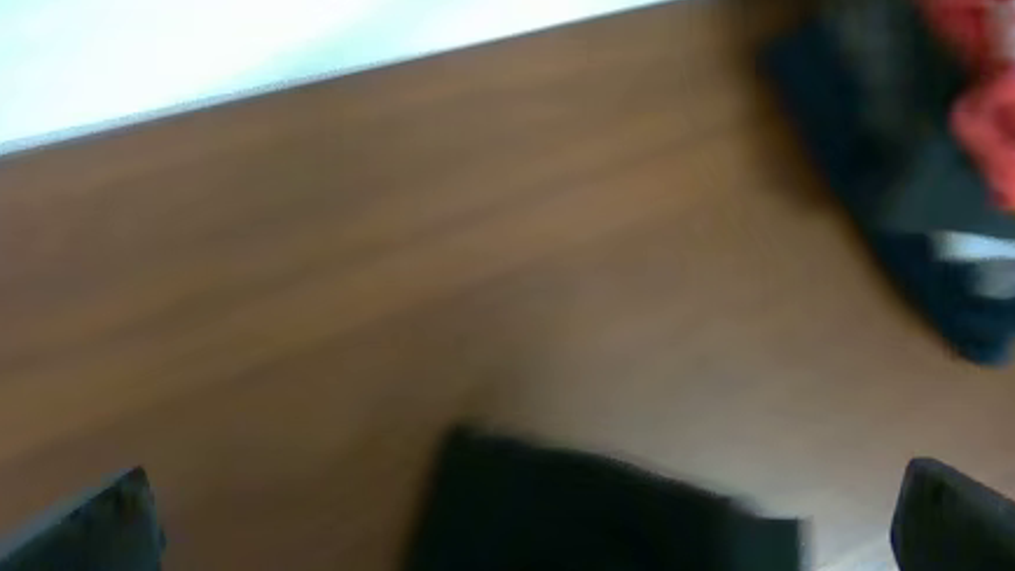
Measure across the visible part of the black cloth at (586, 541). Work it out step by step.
Physical span ≈ 21.1 cm
Edge pixels: (412, 541), (798, 541)
Apparent span = 798 - 412 = 386 px
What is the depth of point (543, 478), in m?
0.39
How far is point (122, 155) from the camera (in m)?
0.41
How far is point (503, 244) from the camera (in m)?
0.46
